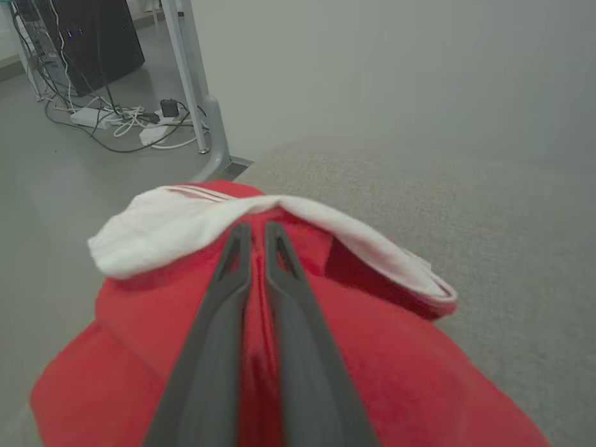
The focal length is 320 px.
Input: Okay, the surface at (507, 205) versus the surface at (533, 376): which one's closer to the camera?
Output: the surface at (533, 376)
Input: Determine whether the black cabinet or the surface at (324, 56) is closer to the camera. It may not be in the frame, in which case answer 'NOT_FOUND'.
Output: the surface at (324, 56)
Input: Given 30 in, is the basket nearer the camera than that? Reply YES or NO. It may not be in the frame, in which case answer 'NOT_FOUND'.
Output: NOT_FOUND
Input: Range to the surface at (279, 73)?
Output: 26.2 in
